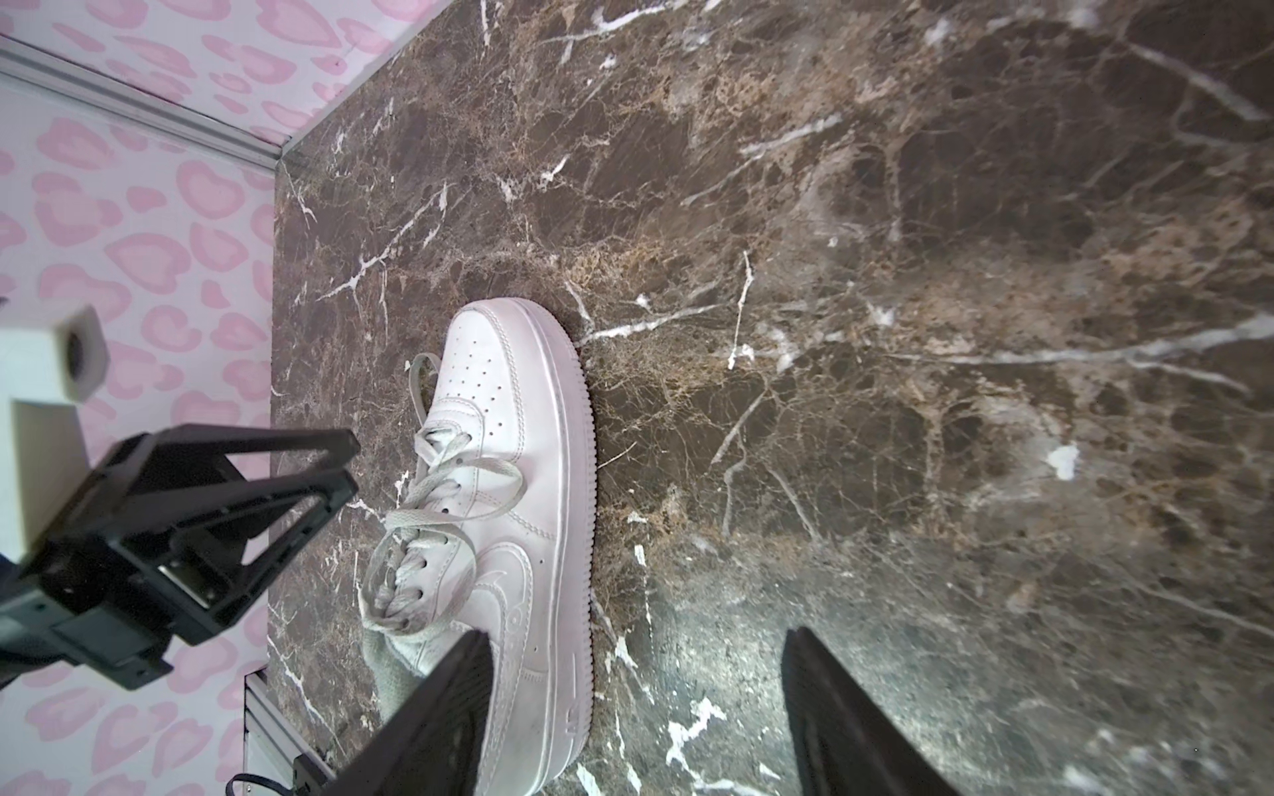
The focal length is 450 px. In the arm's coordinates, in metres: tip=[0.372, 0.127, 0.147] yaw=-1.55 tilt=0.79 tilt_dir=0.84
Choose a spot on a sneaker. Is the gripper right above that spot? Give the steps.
Sneaker: at (484, 551)
Spot straight below the gripper: (807, 526)
Error right in the picture ≈ -0.145 m
Error up in the picture ≈ -0.019 m
Picture right, in the arm's axes = (cos(yaw), sin(yaw)) = (cos(-1.55), sin(-1.55)) = (0.021, -1.000)
Picture up, in the arm's axes = (-sin(yaw), cos(yaw)) = (1.000, 0.021)
Move = error right * picture right + error up * picture up = -0.145 * (0.021, -1.000) + (-0.019) * (1.000, 0.021) = (-0.022, 0.145) m
New position = tip + move = (0.372, 0.127) + (-0.022, 0.145) = (0.350, 0.272) m
Length of the move = sqrt((-0.022)^2 + 0.145^2) = 0.147 m
Lined up (within 0.02 m)? 0.147 >= 0.02, so no
